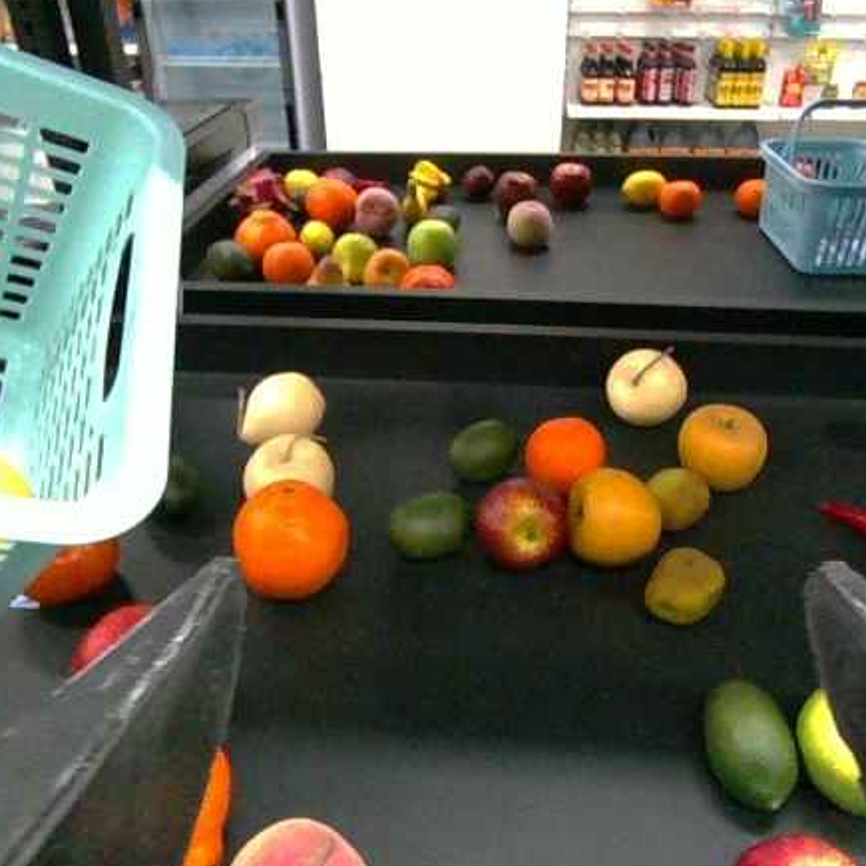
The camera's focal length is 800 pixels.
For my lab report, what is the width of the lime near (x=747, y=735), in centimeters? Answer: 5.8 centimeters
